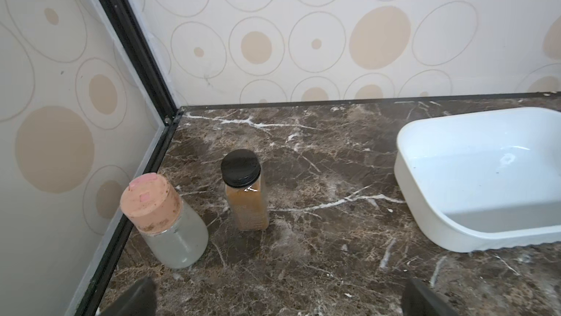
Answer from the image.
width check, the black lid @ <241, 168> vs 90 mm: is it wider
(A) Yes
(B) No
B
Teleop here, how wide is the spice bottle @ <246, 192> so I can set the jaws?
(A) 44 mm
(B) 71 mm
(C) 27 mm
A
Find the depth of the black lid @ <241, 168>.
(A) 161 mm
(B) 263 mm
B
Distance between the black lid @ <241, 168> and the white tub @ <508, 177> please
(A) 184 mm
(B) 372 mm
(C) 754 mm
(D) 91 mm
B
